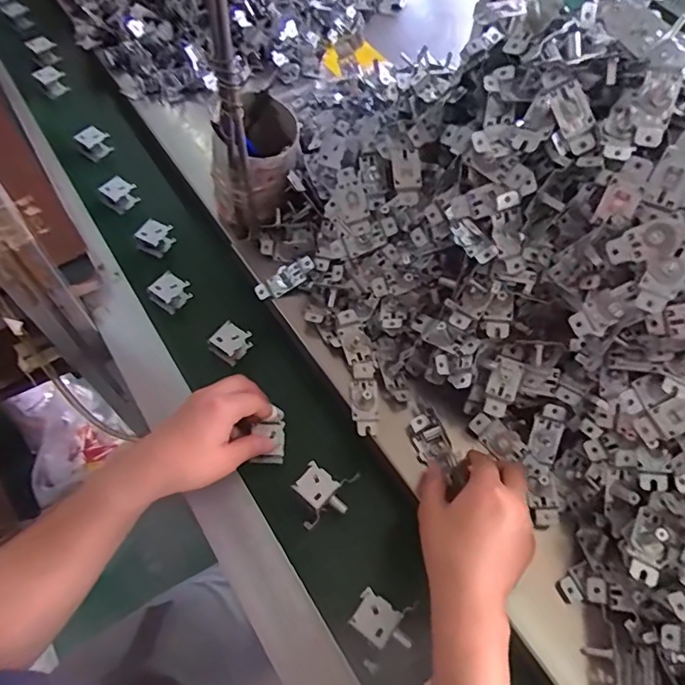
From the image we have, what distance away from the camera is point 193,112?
0.694 metres

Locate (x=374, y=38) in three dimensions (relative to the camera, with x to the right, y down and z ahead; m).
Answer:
(0.049, -0.467, 0.791)

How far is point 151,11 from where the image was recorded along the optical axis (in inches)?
28.65

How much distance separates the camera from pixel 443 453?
1.475ft

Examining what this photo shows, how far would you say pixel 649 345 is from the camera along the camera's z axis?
39.0 cm

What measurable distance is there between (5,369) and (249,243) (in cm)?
34.6

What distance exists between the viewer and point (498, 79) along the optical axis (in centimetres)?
40.8

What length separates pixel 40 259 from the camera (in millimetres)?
418

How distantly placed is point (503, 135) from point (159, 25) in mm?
573

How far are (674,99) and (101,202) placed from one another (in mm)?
596

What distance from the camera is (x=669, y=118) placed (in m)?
0.371

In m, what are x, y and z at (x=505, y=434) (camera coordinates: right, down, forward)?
(0.142, 0.080, 0.450)

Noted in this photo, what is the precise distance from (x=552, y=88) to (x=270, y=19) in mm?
483

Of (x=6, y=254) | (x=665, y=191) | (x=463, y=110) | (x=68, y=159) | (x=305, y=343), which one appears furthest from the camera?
(x=68, y=159)

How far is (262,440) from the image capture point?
0.445m

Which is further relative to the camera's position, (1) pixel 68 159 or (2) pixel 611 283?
(1) pixel 68 159

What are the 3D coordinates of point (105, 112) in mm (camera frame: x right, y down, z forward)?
(-328, -318, 711)

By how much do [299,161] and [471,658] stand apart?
45.4 centimetres

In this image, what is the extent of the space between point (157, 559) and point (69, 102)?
2.810 ft

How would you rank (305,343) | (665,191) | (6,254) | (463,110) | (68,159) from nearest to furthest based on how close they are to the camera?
(665,191) < (6,254) < (463,110) < (305,343) < (68,159)

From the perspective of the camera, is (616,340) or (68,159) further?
(68,159)

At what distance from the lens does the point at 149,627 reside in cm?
53.2

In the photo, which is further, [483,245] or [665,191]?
[483,245]
